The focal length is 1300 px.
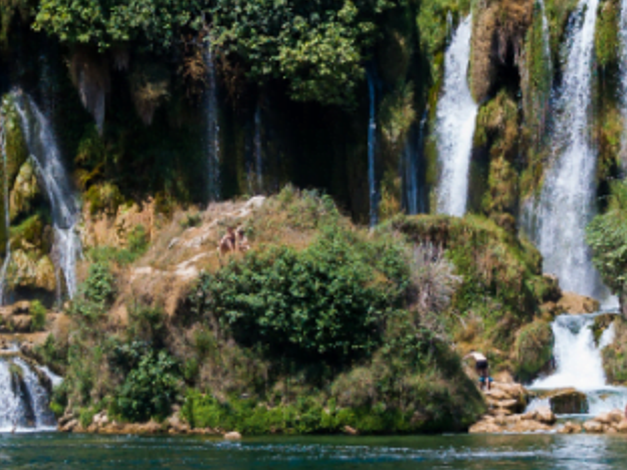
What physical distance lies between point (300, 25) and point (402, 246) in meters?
13.3

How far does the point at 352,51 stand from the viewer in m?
46.4

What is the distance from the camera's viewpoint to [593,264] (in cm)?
4217

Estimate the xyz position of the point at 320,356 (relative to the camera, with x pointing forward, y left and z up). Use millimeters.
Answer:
(34230, -178, -3194)

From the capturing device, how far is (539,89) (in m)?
46.5

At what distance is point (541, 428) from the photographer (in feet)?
111

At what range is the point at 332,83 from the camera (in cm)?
4680

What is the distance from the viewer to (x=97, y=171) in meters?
48.2

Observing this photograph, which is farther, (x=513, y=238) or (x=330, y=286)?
(x=513, y=238)

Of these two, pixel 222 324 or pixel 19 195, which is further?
pixel 19 195

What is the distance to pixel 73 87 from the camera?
48.5 m

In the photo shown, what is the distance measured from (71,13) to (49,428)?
53.7 ft

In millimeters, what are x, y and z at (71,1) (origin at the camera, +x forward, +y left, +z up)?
(45847, 8637, 8373)

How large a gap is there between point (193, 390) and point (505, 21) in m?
20.0

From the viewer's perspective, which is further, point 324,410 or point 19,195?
point 19,195

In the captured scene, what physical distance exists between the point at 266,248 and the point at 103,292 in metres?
4.93

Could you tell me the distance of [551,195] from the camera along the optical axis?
4623cm

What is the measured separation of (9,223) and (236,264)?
15165 millimetres

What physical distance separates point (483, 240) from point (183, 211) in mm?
9821

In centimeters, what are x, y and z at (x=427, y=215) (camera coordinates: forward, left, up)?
(4291, -369, 62)

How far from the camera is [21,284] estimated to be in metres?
45.8
